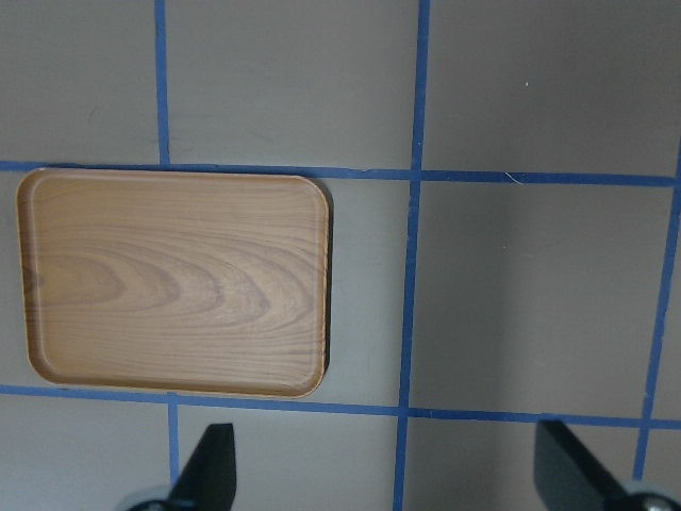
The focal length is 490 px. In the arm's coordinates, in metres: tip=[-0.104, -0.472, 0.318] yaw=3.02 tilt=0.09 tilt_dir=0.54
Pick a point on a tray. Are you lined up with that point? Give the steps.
Tray: pixel (176, 281)
Where the gripper would land: (378, 263)
Error right in the image ≈ -0.202 m
Error up in the image ≈ -0.018 m
Image right, in the arm's axes = (cos(yaw), sin(yaw)) = (cos(3.02), sin(3.02)) = (-0.993, 0.121)
Image up, in the arm's axes = (-sin(yaw), cos(yaw)) = (-0.121, -0.993)
Move = error right × image right + error up × image up = -0.202 × (-0.993, 0.121) + (-0.018) × (-0.121, -0.993) = (0.203, -0.007) m
Goal = tip + move = (-0.104, -0.472) + (0.203, -0.007) = (0.099, -0.479) m
Length of the move = √(0.203² + (-0.007)²) = 0.203 m
Lined up (within 0.02 m)? 0.203 ≥ 0.02, so no
